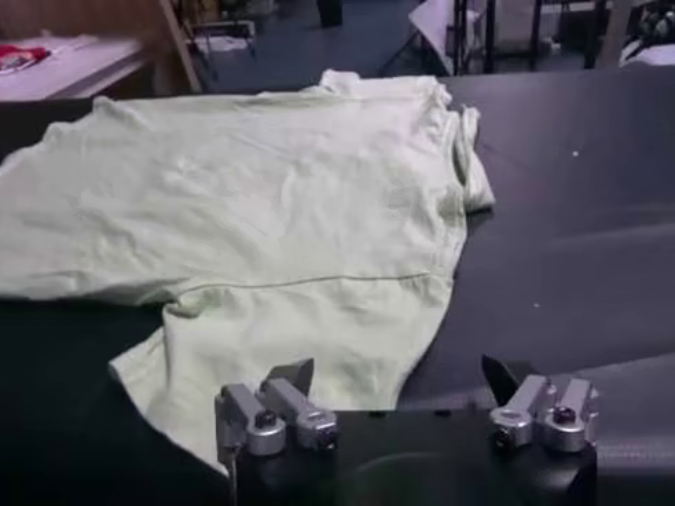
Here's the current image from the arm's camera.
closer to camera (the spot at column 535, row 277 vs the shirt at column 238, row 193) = the spot at column 535, row 277
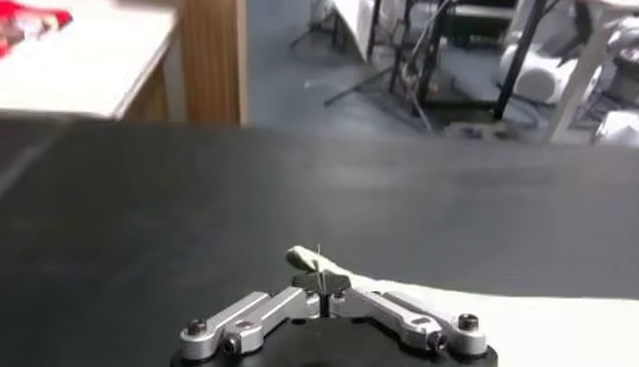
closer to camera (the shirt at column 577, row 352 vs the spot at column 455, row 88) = the shirt at column 577, row 352
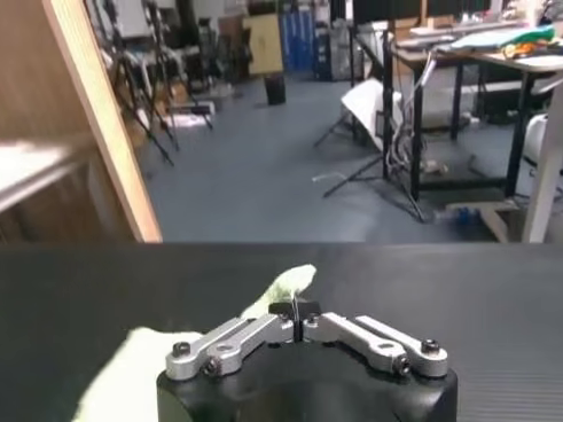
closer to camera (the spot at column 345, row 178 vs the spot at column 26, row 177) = the spot at column 26, row 177
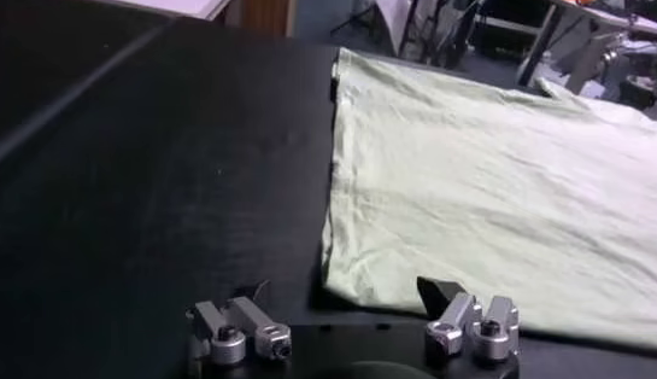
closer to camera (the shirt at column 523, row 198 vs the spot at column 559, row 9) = the shirt at column 523, row 198
